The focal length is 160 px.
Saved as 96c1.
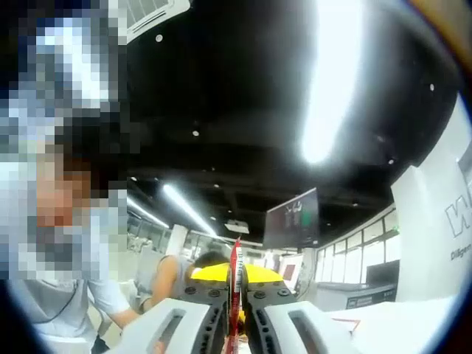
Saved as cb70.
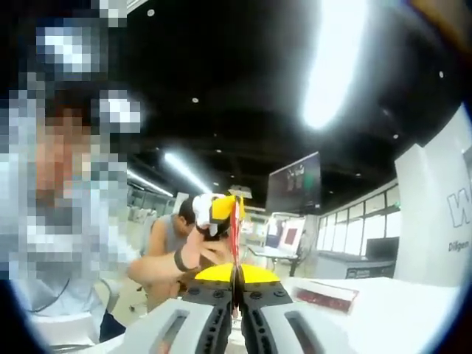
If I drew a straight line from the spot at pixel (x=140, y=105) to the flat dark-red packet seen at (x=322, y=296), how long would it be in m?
The Euclidean distance from the spot at pixel (x=140, y=105) to the flat dark-red packet seen at (x=322, y=296) measures 3.29 meters.
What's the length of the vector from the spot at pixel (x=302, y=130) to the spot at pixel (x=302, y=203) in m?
A straight line from the spot at pixel (x=302, y=130) to the spot at pixel (x=302, y=203) would be 1.78 meters long.
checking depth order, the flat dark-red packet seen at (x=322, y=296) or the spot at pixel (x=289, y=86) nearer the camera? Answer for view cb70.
Between the flat dark-red packet seen at (x=322, y=296) and the spot at pixel (x=289, y=86), the lens is nearest to the flat dark-red packet seen at (x=322, y=296).
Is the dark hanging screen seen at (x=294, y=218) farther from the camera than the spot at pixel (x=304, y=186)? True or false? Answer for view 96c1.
false
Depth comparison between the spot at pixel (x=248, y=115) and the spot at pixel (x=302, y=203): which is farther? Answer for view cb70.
Between the spot at pixel (x=248, y=115) and the spot at pixel (x=302, y=203), the one lying at greater depth is the spot at pixel (x=248, y=115).
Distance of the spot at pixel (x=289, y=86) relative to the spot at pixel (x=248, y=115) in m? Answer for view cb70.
The estimated distance from the spot at pixel (x=289, y=86) to the spot at pixel (x=248, y=115) is 0.83 meters.
